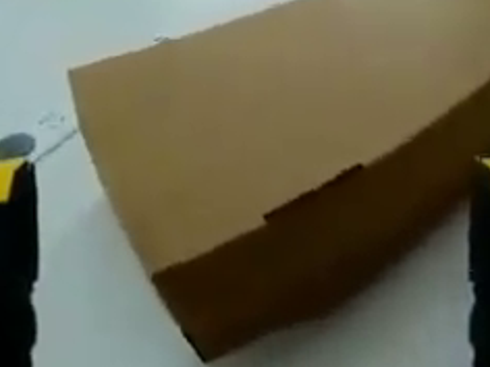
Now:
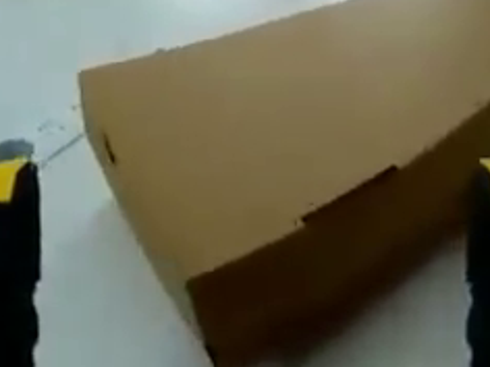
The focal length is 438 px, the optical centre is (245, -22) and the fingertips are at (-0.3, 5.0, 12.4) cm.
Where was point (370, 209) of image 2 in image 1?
[329, 210]
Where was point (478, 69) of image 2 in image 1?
[465, 56]
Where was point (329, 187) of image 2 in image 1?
[297, 185]
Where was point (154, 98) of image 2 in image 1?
[139, 95]
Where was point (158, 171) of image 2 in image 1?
[146, 165]
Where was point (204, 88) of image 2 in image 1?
[197, 80]
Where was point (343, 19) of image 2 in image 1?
[338, 5]
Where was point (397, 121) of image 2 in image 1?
[384, 108]
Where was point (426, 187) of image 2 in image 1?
[400, 183]
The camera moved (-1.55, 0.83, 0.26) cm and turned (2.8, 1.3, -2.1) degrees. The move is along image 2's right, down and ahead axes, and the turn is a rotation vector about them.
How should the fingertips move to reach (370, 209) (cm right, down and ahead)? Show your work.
Same point in image 1: (329, 210)
Lens distortion: too large to triangulate
Depth: about 13.3 cm
Right of the camera: about 4.4 cm
Down from the camera: about 8.1 cm
From the fingertips = (right, down, depth) - fingertips = (4.4, 8.1, 13.3) - (-0.3, 5.0, 12.4) = (4.7, 3.1, 0.9) cm
Between the fingers? no
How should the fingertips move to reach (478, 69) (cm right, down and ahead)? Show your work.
Same point in image 1: (465, 56)
Lens distortion: too large to triangulate
Depth: about 19.1 cm
Right of the camera: about 11.5 cm
Down from the camera: about 4.5 cm
From the fingertips = (right, down, depth) - fingertips = (11.5, 4.5, 19.1) - (-0.3, 5.0, 12.4) = (11.8, -0.5, 6.7) cm
Between the fingers? no
